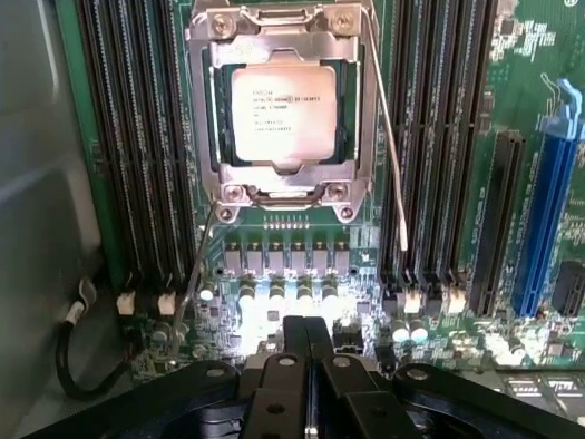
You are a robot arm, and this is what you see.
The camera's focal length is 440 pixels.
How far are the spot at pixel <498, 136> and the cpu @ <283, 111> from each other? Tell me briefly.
The distance of the spot at pixel <498, 136> from the cpu @ <283, 111> is about 3.7 in.
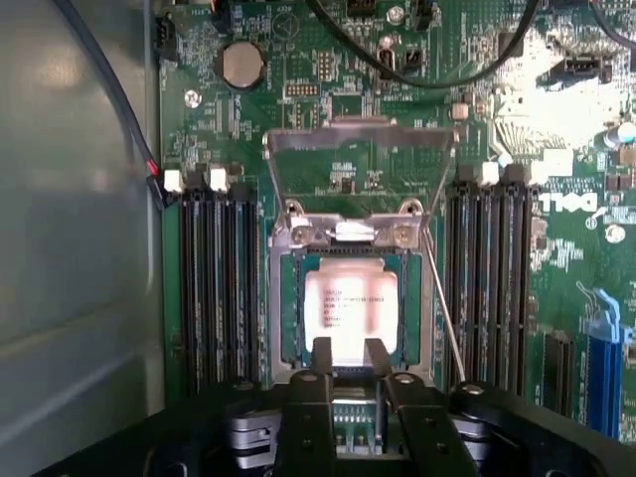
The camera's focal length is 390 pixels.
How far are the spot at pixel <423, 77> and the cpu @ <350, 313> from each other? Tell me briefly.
The distance of the spot at pixel <423, 77> from the cpu @ <350, 313> is about 4.5 in.
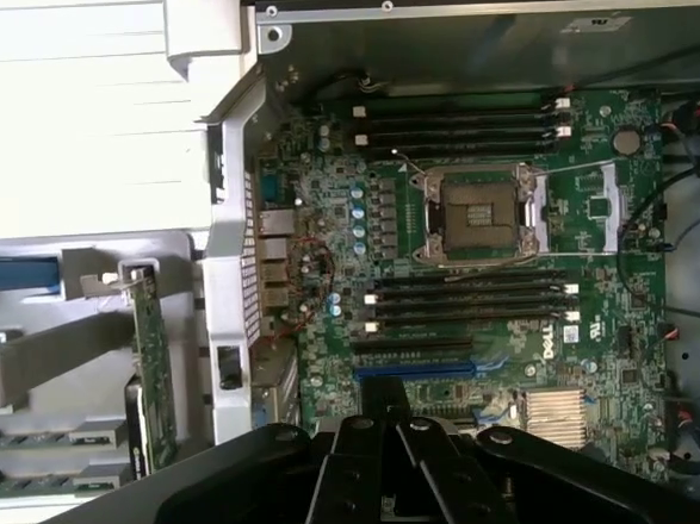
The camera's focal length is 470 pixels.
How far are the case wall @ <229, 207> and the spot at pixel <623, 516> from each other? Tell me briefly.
The distance of the case wall @ <229, 207> from the spot at pixel <623, 516> is about 7.4 in.
